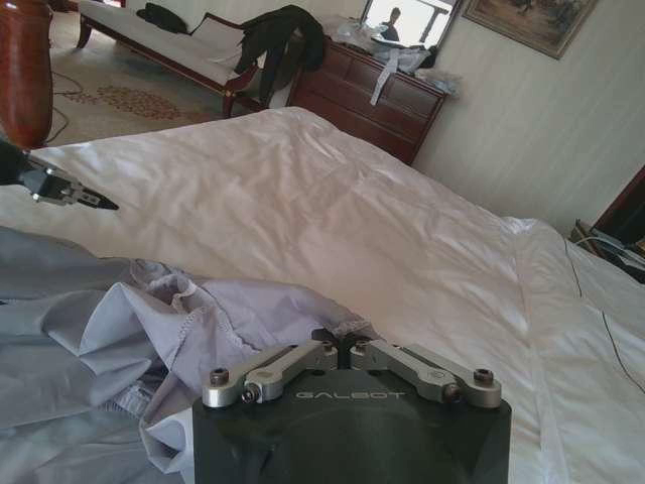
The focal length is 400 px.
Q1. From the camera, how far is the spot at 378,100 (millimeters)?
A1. Looking through the camera, the spot at 378,100 is about 3055 millimeters away.

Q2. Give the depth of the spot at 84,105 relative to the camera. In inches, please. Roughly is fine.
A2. The distance between the lens and the spot at 84,105 is 100 inches.

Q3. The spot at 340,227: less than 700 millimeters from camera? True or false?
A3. False

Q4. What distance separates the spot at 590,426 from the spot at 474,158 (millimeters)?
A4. The distance of the spot at 590,426 from the spot at 474,158 is about 3165 millimeters.

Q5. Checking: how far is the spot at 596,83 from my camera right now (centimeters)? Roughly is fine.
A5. The camera sees the spot at 596,83 at a depth of 295 centimeters.

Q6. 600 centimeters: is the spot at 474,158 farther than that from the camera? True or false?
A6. False

